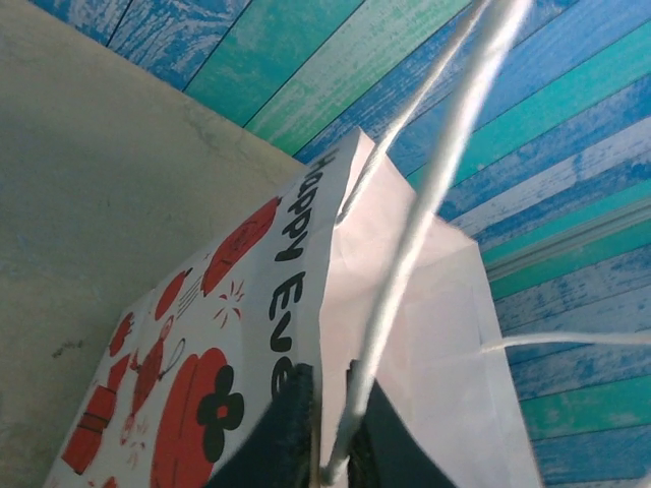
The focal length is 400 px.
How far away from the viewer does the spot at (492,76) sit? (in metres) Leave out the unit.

0.546

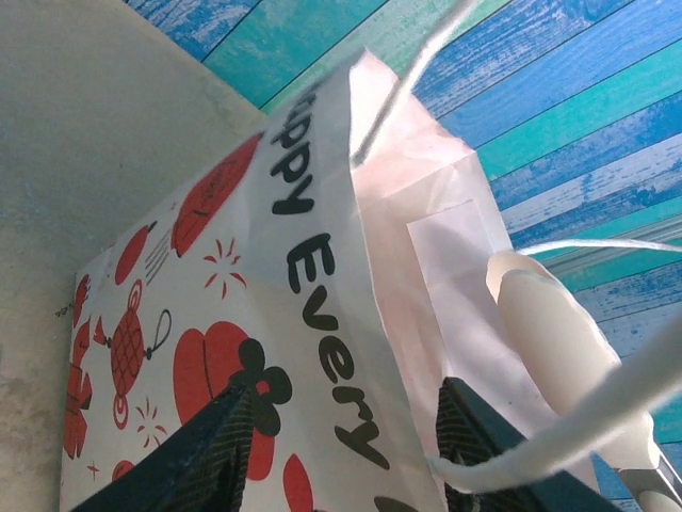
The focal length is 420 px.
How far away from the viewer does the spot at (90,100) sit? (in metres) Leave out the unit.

0.356

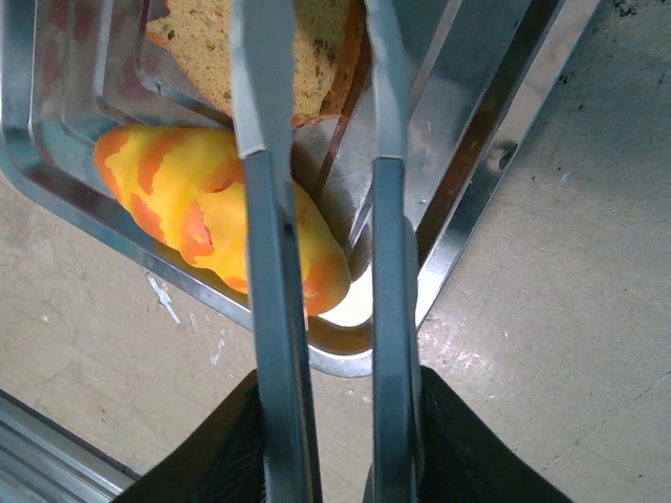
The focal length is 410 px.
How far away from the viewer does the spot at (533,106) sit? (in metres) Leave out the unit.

0.139

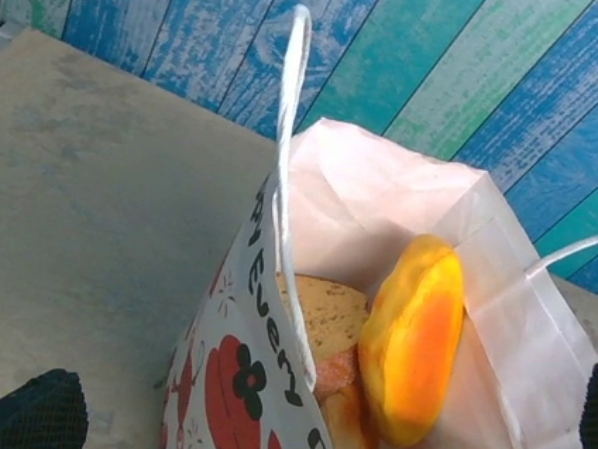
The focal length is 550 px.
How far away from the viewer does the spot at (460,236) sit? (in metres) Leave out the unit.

0.318

